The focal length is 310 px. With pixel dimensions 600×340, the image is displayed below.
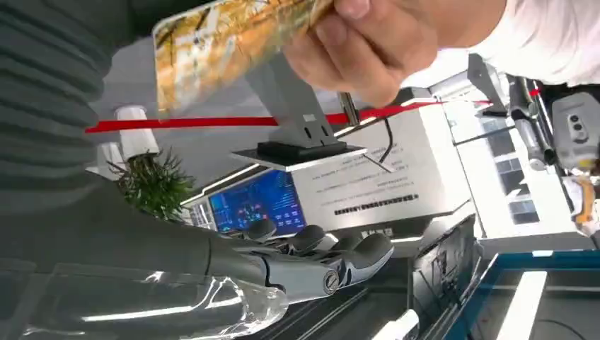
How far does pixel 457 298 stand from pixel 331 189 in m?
3.323

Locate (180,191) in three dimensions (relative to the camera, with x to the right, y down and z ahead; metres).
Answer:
(-1.036, 0.168, 2.643)

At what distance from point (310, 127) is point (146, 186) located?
187.5cm

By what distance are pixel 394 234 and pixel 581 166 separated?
4283mm

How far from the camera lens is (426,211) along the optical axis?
519.2 centimetres

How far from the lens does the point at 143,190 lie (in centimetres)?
249.0

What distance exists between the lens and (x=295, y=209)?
6.808 m

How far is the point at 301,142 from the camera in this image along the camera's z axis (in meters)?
1.150

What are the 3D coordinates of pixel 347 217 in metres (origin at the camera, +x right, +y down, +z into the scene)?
(0.913, 0.883, 6.032)

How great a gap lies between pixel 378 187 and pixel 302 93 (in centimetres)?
462.0

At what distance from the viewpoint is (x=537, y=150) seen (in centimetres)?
165.8

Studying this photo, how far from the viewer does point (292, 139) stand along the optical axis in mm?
1171

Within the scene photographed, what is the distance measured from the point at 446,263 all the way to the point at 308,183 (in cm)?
378.2

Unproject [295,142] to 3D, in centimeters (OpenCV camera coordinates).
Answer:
(-2.0, -11.1, 116.3)

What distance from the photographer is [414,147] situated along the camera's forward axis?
516.8cm

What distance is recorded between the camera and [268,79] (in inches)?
47.41

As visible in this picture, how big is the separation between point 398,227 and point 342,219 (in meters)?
1.114

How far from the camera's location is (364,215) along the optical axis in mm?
5825
